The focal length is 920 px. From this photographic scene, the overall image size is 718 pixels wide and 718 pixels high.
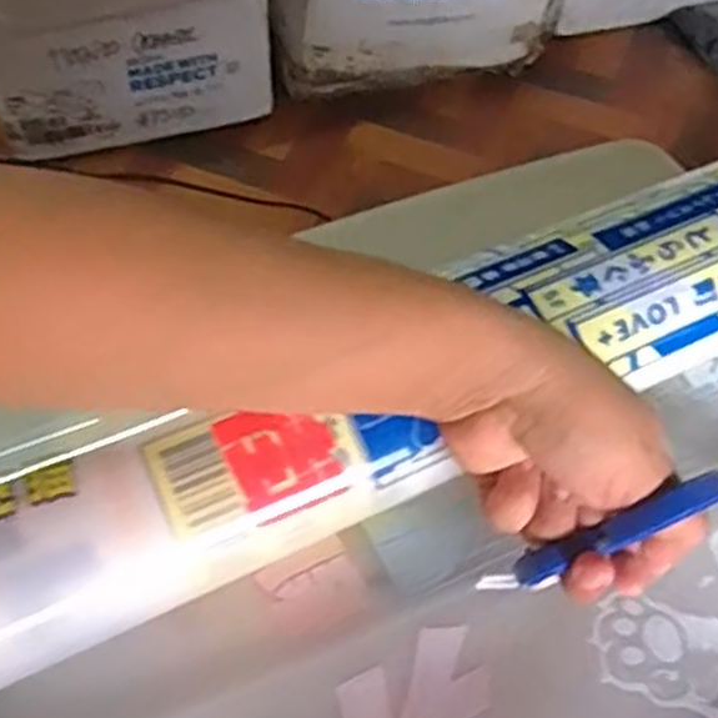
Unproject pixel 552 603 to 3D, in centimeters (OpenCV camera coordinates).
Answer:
(8.6, 10.8, 40.8)

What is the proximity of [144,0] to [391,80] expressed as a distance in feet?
1.386

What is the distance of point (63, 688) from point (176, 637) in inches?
1.94

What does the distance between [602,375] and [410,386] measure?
6.6 centimetres

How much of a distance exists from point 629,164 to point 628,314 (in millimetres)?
191

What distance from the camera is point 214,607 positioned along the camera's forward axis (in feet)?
1.306

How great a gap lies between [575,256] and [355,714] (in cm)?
22.6

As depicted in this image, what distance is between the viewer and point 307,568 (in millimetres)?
417

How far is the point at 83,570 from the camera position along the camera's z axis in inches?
14.43

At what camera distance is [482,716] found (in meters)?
0.386

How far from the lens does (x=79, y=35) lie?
1224 mm

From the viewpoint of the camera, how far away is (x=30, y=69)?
48.56 inches

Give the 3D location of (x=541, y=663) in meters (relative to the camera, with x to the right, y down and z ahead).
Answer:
(0.078, 0.131, 0.397)

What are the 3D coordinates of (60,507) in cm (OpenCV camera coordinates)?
(-11.7, 5.8, 35.6)

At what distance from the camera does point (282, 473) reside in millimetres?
377

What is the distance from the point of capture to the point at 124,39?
125.1cm

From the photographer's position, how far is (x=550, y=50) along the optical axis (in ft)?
5.172
